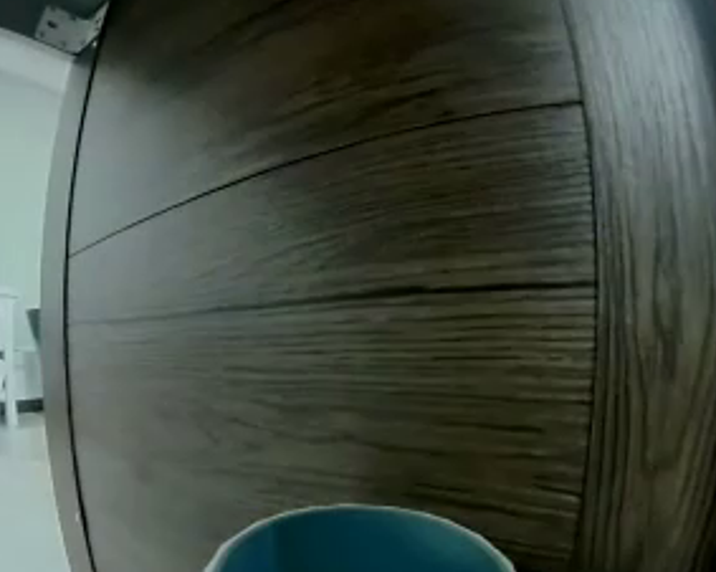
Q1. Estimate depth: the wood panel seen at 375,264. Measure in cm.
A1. Approximately 13.6 centimetres.

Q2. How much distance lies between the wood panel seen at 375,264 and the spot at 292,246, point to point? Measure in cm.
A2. Approximately 4.0 centimetres.

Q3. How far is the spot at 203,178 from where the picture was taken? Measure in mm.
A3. Approximately 196 millimetres.

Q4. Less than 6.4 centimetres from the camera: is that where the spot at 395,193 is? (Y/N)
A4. N.

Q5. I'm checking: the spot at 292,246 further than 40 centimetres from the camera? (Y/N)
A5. N.

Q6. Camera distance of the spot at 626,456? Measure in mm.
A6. Approximately 84 millimetres.

